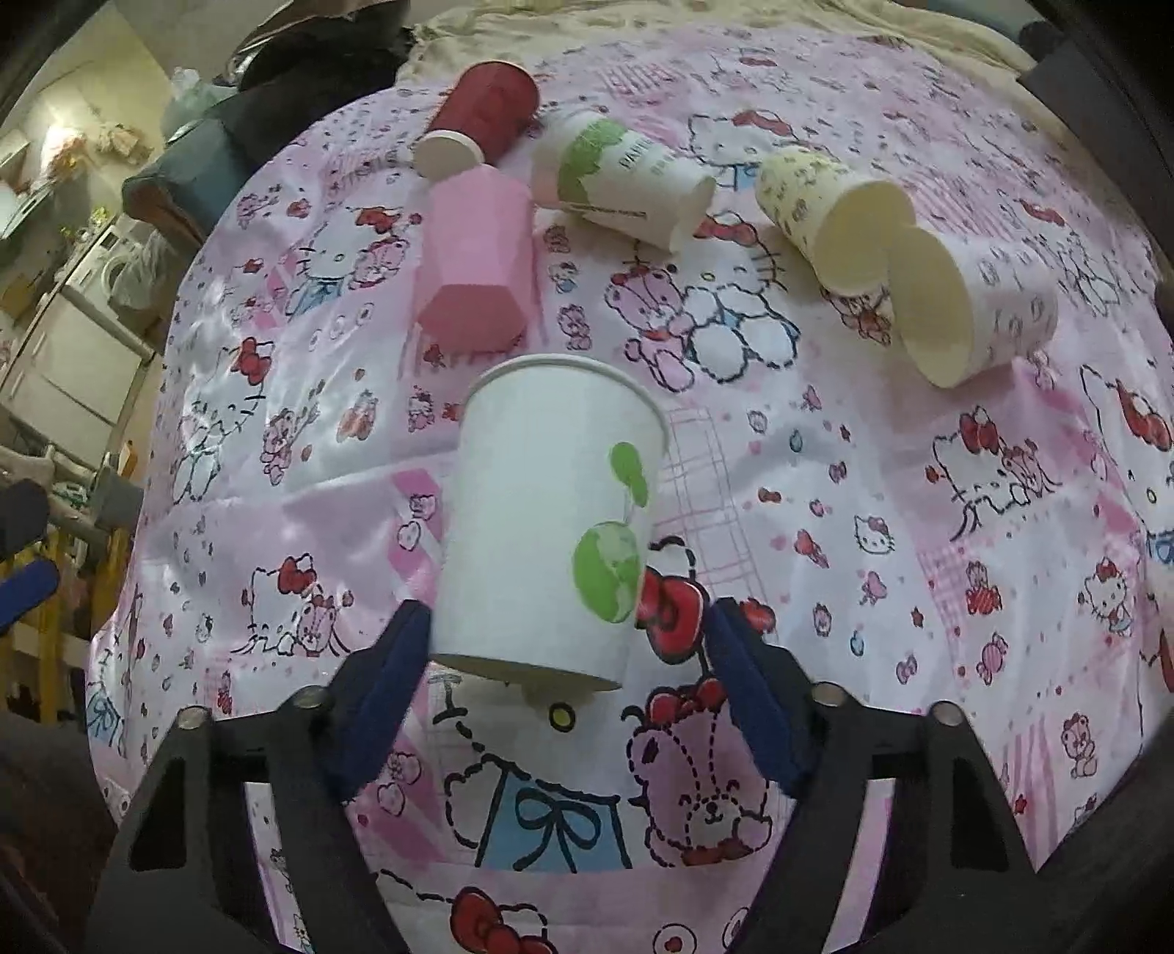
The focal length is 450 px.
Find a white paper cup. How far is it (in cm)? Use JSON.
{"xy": [560, 452], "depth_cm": 11.0}
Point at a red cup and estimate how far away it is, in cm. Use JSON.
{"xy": [491, 104], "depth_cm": 27.4}
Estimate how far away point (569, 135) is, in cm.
18.3
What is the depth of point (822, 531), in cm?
14.6
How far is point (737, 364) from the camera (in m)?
0.183
